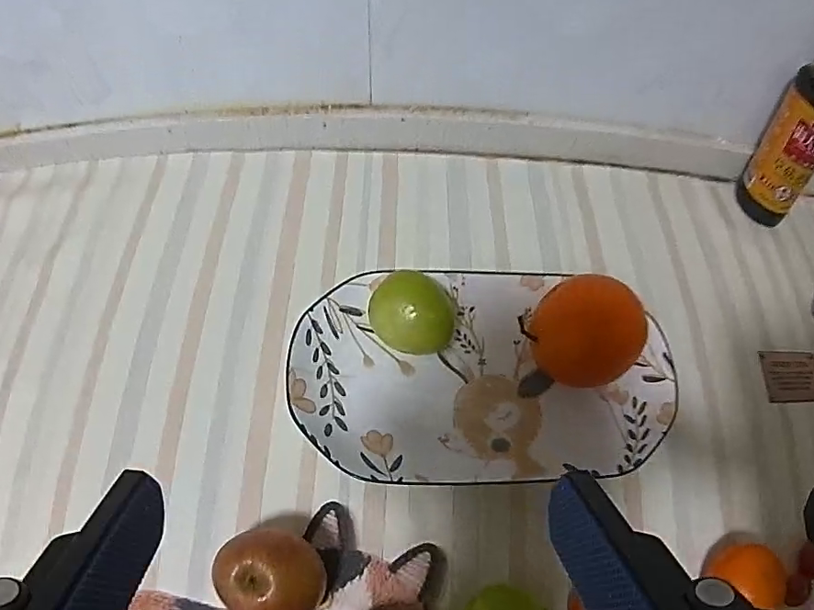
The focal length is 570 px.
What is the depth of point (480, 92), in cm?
45.9
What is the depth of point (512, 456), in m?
0.351
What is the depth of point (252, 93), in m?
0.475
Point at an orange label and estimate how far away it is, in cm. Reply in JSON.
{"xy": [800, 134], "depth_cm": 36.4}
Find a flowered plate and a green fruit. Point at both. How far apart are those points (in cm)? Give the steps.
Flowered plate: pixel (387, 416), depth ≈ 37.4 cm
Green fruit: pixel (412, 316), depth ≈ 36.0 cm
Gap across the image ≈ 6.9 cm
Depth gap = 37.4 - 36.0 = 1.4 cm
Total distance = √(gap across the image² + depth gap²) = √(6.9² + 1.4²) = 7.0 cm
